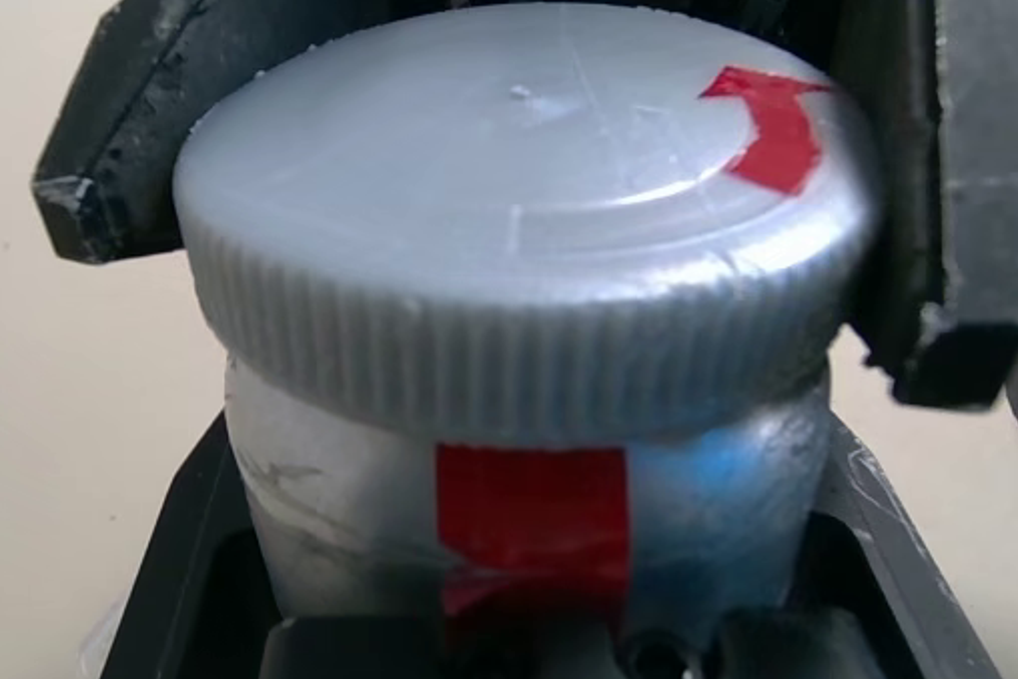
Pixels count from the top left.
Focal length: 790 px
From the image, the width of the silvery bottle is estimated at 5 cm.
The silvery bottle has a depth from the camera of 6 cm.
